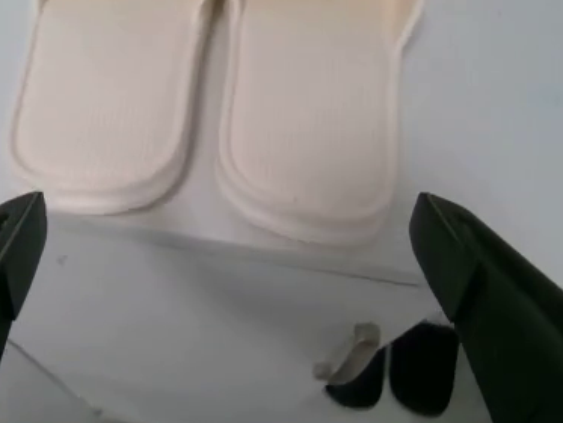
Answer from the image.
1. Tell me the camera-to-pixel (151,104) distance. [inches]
In this image, the depth of pixel (151,104) is roughly 8.7 in.
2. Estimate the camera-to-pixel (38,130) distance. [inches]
Along the camera's viewing axis, pixel (38,130) is 8.1 in out.
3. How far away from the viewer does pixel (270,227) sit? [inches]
Pixel (270,227) sits 8.0 in from the camera.
